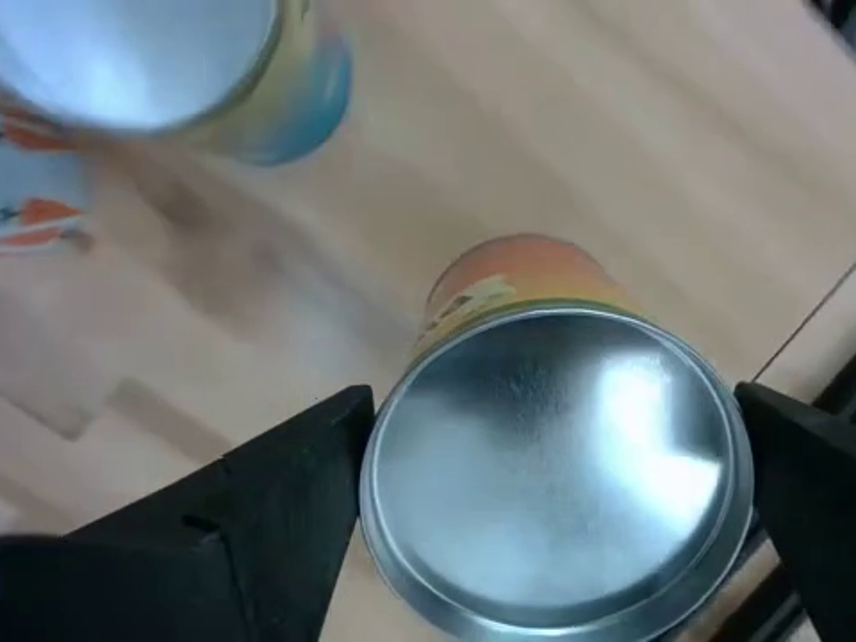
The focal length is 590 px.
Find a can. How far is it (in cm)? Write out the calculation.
Location: (15, 172)
Endpoints: (16, 113), (16, 254)
Span in pixels = 254 - 113 = 141 px
Actual span ≈ 5.4 cm
Depth = focal length × actual span / span in pixels = 590 × 5.4 / 141 = 22.6 cm
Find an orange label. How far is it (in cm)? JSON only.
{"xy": [526, 268], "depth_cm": 11.3}
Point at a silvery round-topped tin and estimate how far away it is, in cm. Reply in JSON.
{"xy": [127, 65], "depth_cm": 12.7}
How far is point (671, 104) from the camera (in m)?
0.236
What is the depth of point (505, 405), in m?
0.094
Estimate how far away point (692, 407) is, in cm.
9.5
